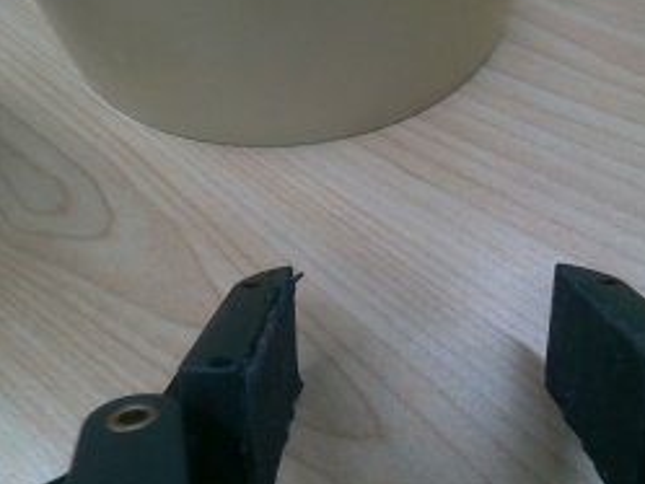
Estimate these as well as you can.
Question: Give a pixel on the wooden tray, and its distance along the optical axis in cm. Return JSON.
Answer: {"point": null, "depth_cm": null}

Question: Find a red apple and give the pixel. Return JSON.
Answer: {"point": null}

